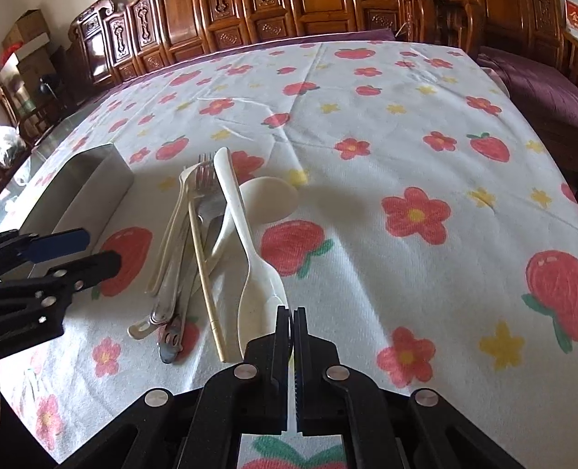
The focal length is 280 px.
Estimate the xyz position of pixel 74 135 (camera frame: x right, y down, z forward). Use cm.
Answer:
(-58.0, -27.6, 56.9)

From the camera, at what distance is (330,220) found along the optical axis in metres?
0.213

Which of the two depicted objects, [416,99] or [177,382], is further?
[416,99]

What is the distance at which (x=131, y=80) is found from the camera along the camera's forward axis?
4.190 ft

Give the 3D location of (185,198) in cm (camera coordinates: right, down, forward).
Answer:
(-9.0, -3.2, 23.5)

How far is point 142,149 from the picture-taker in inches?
14.36

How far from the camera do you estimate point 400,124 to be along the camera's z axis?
277 millimetres

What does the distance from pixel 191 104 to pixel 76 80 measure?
1851 millimetres

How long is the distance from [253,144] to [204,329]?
8.03 inches

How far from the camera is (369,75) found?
1.233 ft

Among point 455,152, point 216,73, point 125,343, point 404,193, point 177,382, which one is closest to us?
point 177,382

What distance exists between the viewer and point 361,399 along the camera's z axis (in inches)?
2.55

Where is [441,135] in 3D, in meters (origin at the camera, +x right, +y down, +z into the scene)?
(0.161, -0.107, 0.256)

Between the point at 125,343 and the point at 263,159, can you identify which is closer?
the point at 125,343

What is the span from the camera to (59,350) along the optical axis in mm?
183

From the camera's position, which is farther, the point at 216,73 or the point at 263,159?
the point at 216,73

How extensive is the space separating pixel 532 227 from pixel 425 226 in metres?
0.103

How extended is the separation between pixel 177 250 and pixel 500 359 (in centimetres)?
24.9

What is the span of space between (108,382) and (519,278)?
0.311 m

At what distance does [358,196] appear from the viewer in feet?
0.729

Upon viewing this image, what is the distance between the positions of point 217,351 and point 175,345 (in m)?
0.032

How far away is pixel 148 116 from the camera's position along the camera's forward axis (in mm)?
449

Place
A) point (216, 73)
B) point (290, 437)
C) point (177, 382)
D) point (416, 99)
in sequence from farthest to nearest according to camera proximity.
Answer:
1. point (216, 73)
2. point (416, 99)
3. point (177, 382)
4. point (290, 437)
